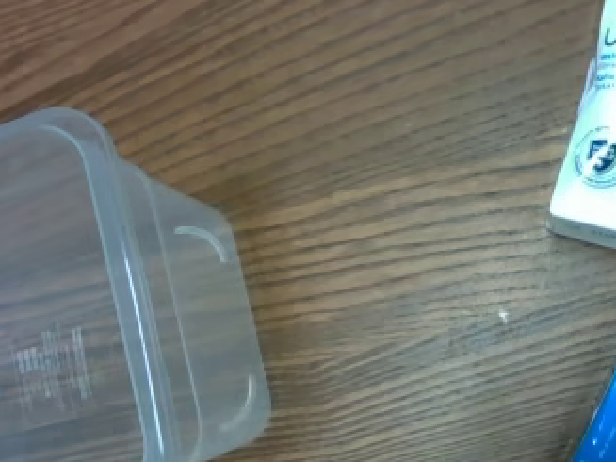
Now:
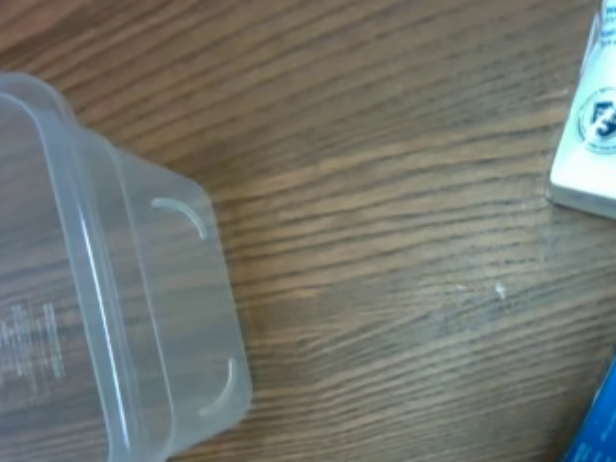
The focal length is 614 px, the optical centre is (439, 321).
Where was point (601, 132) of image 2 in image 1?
[597, 168]
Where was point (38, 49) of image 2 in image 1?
[74, 90]
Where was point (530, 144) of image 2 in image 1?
[531, 178]
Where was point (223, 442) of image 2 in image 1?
[236, 460]
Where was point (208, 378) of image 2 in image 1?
[227, 397]
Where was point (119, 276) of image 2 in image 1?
[149, 295]
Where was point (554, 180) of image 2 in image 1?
[553, 211]
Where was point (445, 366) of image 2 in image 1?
[450, 388]
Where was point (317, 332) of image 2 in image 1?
[328, 355]
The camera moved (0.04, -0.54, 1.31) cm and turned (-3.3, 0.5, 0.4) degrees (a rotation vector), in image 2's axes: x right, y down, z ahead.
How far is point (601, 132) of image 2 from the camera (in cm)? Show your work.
Match in image 1: (597, 168)
Lens distortion: small
Without the rotation = (597, 168) rotated by (3.3, -0.5, -0.4) degrees = (593, 129)
Shift in x = 593 - 601 = -8 px, too small to triangulate
Estimated depth ≈ 20.3 cm
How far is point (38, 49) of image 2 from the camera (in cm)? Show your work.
Match in image 1: (74, 90)
Lens distortion: small
Without the rotation = (74, 90) rotated by (3.3, -0.5, -0.4) degrees = (56, 50)
Shift in x = 56 - 38 = 18 px
Pixels from centre = 56 - 439 = -383 px
Depth = (focal length · move right - pixels from centre · move ahead) / shift = (614 · 0.04 - (-383) · 1.31) / 18 = (24.56 - (-501.73)) / 18 = 526.29 / 18 = 29.2 cm
